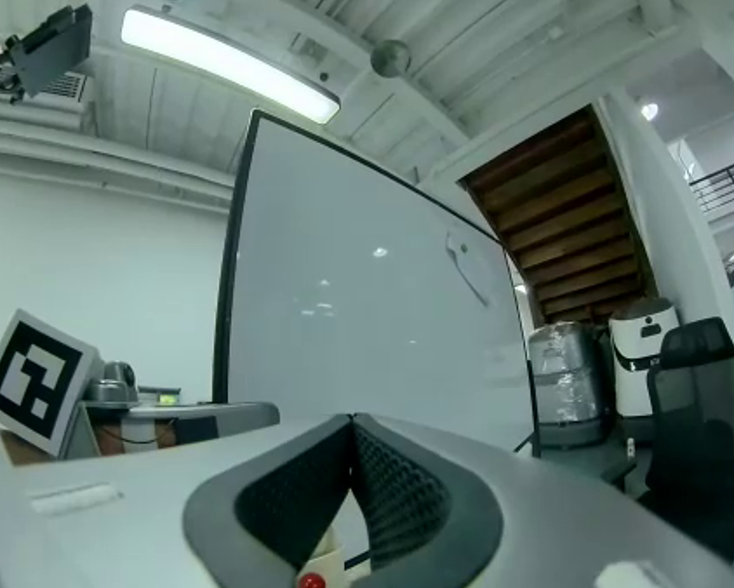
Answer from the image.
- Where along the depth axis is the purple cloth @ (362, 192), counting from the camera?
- This image doesn't seem to have a purple cloth in it.
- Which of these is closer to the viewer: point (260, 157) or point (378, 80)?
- point (260, 157)
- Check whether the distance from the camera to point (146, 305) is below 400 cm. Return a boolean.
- true
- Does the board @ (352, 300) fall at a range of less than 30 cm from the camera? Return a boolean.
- false
